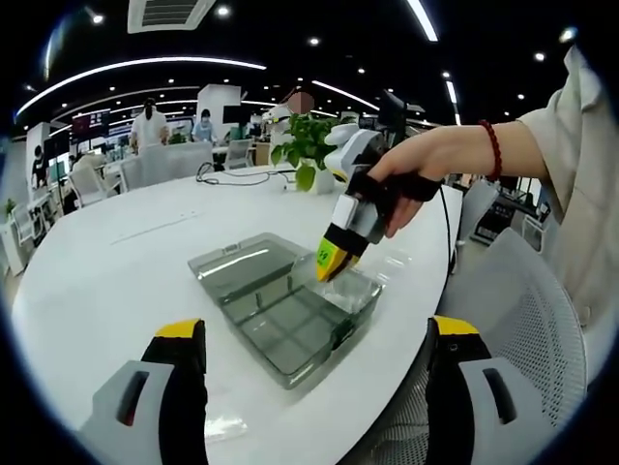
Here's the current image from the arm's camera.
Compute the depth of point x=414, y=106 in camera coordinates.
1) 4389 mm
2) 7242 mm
1
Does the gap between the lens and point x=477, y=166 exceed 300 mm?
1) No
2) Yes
1
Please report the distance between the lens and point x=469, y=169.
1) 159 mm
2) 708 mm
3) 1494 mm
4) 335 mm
1
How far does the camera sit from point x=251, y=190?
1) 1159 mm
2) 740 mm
2
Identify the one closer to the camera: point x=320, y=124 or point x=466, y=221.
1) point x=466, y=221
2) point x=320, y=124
2
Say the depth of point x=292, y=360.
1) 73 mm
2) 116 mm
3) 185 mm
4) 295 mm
3
